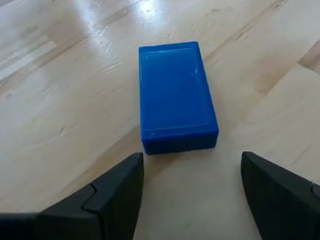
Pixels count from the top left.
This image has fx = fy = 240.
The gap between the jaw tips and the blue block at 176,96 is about 1.3 in.
